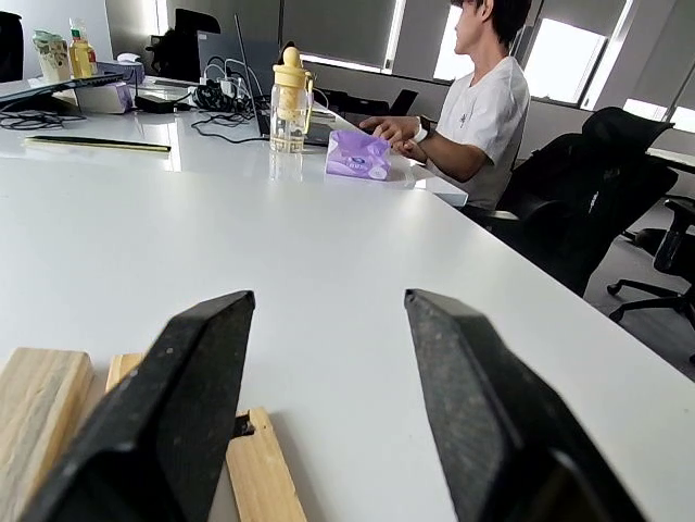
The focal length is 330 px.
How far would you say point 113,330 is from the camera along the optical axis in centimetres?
20.4

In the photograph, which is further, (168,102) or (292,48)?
(168,102)

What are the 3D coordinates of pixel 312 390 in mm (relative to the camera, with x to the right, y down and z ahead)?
(-17, 63, 189)

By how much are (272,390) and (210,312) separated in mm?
120

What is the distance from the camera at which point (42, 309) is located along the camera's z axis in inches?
8.22

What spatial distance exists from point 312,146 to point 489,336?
0.766 metres

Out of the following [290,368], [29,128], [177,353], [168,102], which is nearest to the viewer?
[177,353]

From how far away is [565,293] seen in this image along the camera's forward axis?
0.347 m

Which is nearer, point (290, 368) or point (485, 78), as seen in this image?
point (290, 368)

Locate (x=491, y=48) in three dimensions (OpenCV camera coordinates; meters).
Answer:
(0.418, -0.647, 0.921)

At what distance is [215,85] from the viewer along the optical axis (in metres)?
0.918

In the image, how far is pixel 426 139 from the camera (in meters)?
0.877

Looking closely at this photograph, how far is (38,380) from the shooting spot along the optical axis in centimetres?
14.5

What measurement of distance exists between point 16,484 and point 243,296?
10.9cm

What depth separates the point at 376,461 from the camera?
158 mm

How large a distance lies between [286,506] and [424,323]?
92mm

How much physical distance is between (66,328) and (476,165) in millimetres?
947

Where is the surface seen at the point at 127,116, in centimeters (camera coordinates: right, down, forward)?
(-45.6, -34.8, 70.3)

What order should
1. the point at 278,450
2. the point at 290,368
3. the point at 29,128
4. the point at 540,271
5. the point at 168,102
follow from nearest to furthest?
the point at 278,450 < the point at 290,368 < the point at 540,271 < the point at 29,128 < the point at 168,102

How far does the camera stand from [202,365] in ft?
0.218

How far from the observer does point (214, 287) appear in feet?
0.843

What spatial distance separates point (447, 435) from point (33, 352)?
18.9 cm

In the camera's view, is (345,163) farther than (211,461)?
Yes
